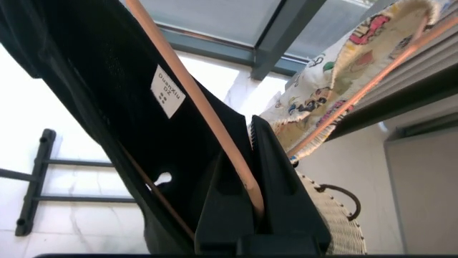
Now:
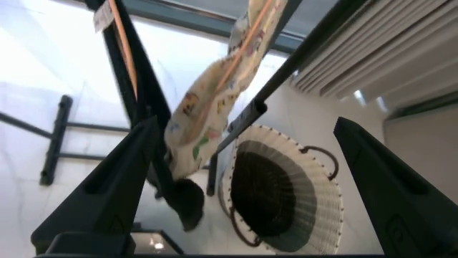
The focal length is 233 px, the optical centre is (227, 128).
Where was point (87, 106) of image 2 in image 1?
[73, 140]
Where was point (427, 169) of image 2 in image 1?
[435, 192]
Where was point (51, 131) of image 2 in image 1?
[29, 172]
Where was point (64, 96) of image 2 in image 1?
[45, 130]
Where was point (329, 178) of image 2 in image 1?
[349, 218]
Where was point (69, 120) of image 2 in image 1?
[51, 157]
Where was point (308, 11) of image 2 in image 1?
[307, 34]
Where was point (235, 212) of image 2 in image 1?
out of view
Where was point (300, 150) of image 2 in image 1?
[316, 189]
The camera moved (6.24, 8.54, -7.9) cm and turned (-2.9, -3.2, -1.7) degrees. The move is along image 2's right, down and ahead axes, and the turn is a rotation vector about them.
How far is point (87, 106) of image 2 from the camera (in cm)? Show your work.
Match in image 1: (73, 140)
Lens distortion: small
Corrected for the turn = (73, 140) rotated by (2.9, 3.2, 1.7) degrees = (91, 124)
Shift in y = 124 - 106 = 18 px
Pixels from centre = 124 - 128 = -4 px
Depth = (focal length * move down - pixels from centre * move ahead) / shift = (233 * 8.54 - (-4) * (-7.9)) / 18 = (1989.82 - 31.6) / 18 = 1958.22 / 18 = 108.8 cm
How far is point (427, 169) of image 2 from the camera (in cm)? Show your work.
Match in image 1: (435, 192)
Lens distortion: too large to triangulate
Estimated depth ≈ 117.3 cm
